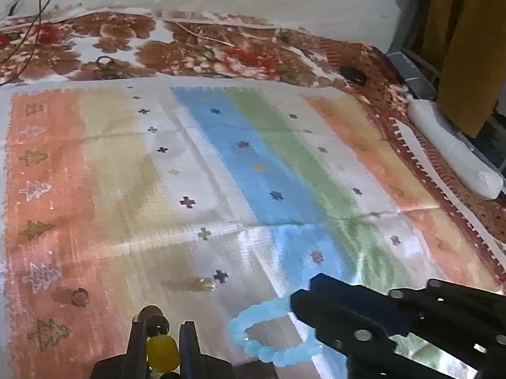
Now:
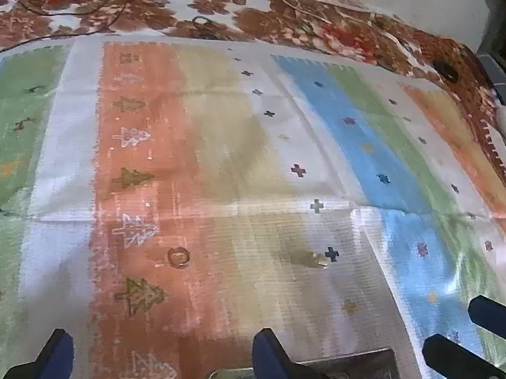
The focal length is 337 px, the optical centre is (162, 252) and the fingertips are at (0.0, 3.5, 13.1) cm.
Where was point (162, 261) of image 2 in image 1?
[66, 302]
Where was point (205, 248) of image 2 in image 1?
[101, 286]
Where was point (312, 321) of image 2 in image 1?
[204, 340]
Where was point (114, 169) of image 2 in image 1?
[21, 223]
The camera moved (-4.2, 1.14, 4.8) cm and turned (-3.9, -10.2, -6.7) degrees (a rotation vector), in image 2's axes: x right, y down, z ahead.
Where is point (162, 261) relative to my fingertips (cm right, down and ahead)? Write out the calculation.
In image 1: (66, 302)
Lens distortion: too large to triangulate
Estimated depth ≈ 29.6 cm
Right of the camera = (x - centre x) · depth / focal length = (162 - 162) · 29.6 / 337 = 0.0 cm
Down from the camera = (y - centre y) · depth / focal length = (261 - 252) · 29.6 / 337 = 0.8 cm
Offset = (right, down, depth) - fingertips = (0.0, 0.8, 29.6) - (0.0, 3.5, 13.1) = (0.0, -2.7, 16.5) cm
Is that point where the fingertips would close? no
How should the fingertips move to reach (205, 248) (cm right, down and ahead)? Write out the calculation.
In image 1: (101, 286)
Lens distortion: small
Without the rotation = (101, 286) rotated by (3.9, 10.2, 6.7) degrees = (160, 259)
Shift in x = 160 - 205 = -45 px
Pixels from centre = 160 - 162 = -2 px
Depth = (focal length · move right - pixels from centre · move ahead) / shift = (337 · (-4.2) - (-2) · 4.8) / (-45) = (-1415.4 - (-9.6)) / (-45) = -1405.8 / (-45) = 31.2 cm
Right of the camera = (x - centre x) · depth / focal length = (205 - 162) · 31.2 / 337 = 4.0 cm
Down from the camera = (y - centre y) · depth / focal length = (248 - 252) · 31.2 / 337 = -0.4 cm
Offset = (right, down, depth) - fingertips = (4.0, -0.4, 31.2) - (0.0, 3.5, 13.1) = (4.0, -3.9, 18.1) cm
Is that point where the fingertips would close? no
